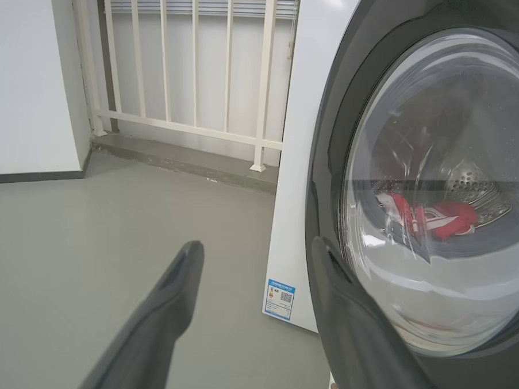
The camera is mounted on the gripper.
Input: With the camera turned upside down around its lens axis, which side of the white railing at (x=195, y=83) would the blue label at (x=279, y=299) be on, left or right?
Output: left
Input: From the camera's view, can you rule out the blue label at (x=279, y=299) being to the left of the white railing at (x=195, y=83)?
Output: yes
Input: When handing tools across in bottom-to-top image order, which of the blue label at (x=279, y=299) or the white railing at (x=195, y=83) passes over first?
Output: the blue label
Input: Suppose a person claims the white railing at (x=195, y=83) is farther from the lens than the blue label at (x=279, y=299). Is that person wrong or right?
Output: right
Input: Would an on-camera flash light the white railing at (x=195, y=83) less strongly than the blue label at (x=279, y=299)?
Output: yes
